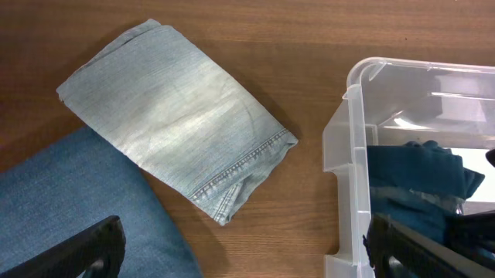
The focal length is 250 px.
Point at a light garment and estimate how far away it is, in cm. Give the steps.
Position in the image: (151, 93)
Edges: (101, 51), (259, 184)
Size in pixels = sqrt((259 - 101)^2 + (184 - 51)^2) = 207 px
Actual size: about 25.1 cm
Distance from the camera = focal length * actual size / size in pixels = 250 * 25.1 / 207 = 30.3 cm
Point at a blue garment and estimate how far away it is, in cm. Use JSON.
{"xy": [80, 184], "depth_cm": 26.9}
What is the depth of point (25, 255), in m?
0.248
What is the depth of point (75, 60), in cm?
37.2
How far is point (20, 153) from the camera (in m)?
0.330
